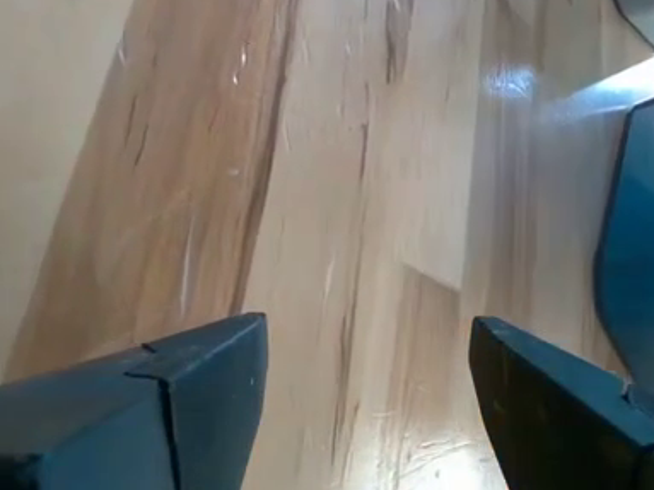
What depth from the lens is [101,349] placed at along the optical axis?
0.339 feet

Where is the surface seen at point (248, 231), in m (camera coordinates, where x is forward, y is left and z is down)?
(0.131, 0.019, -0.003)

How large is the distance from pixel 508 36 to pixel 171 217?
0.193 meters

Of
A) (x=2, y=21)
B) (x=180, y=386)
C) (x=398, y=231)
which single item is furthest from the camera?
(x=398, y=231)

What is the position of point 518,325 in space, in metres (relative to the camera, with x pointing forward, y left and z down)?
(0.219, -0.076, 0.032)

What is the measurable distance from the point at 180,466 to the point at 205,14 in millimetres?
106

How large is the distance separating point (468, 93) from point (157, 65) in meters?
0.134

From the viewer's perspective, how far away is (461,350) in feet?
0.618

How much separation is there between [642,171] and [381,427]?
0.248 metres

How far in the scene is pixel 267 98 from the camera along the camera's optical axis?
0.459 ft

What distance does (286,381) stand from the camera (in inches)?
5.26

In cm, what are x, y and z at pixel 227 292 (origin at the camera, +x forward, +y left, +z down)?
(12.5, 2.2, 1.1)

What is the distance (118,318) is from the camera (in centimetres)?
10.6

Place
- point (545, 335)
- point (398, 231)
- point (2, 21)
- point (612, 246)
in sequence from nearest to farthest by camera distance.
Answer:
point (2, 21)
point (398, 231)
point (545, 335)
point (612, 246)

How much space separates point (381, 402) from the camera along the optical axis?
0.514 feet

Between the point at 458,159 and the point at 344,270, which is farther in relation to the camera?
the point at 458,159

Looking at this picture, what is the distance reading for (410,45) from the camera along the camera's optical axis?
0.189 meters

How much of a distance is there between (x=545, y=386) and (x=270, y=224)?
0.256 ft

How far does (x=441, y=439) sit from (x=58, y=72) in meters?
0.147

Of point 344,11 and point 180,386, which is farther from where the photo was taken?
point 344,11

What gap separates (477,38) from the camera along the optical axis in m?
0.224

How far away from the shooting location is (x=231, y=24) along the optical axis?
13.5 centimetres

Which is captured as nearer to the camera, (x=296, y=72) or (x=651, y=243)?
(x=296, y=72)
